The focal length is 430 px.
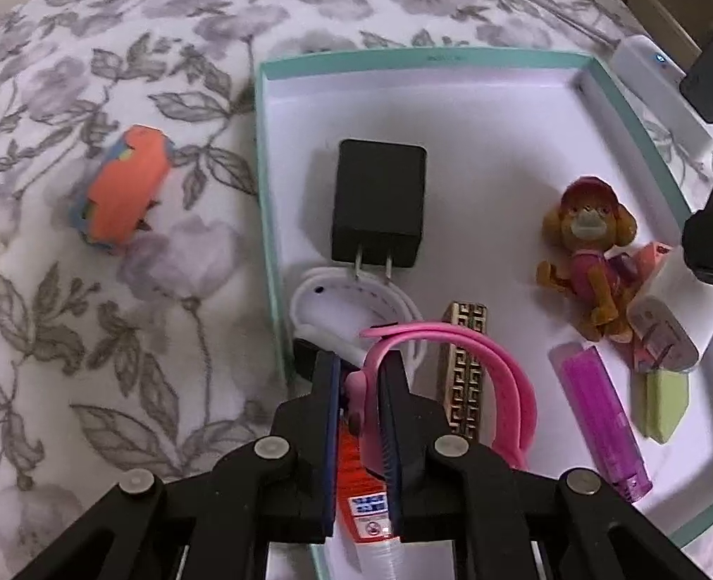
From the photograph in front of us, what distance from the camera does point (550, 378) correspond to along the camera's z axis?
186 millimetres

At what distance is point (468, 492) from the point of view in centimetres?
6.9

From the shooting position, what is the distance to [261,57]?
0.26 metres

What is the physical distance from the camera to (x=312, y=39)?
0.880ft

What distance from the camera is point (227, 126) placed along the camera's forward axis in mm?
235

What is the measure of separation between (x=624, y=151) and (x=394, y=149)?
170 mm

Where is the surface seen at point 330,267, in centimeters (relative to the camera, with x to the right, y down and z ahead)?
(-1.2, -1.0, 20.2)

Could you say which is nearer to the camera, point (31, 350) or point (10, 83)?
point (31, 350)

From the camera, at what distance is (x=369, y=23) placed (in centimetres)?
27.9

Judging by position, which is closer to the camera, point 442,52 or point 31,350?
point 31,350

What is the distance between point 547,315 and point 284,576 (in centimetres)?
16.9

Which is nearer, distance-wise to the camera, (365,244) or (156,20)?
(365,244)

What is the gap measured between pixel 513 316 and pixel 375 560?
125 millimetres

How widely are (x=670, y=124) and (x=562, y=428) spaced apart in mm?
260

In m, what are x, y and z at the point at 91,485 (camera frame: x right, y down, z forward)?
(-0.121, 0.094, 0.159)

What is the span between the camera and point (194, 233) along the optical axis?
209 mm

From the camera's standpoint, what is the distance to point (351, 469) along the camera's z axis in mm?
151

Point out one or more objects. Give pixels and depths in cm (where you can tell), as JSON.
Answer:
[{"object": "white band", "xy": [348, 309]}, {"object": "black plug adapter", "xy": [380, 203], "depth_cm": 18.0}, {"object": "red label", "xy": [366, 495], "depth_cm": 14.7}, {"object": "pale green block", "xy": [665, 404], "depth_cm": 16.7}, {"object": "orange toy", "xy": [126, 189], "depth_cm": 19.3}, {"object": "gold patterned bar", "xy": [464, 368], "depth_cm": 16.6}]
